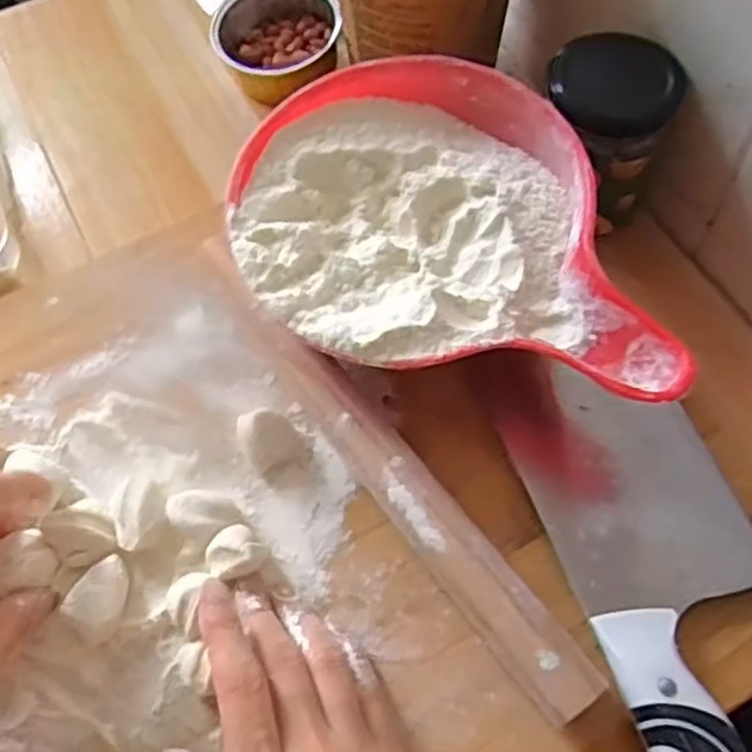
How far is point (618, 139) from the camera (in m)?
0.386
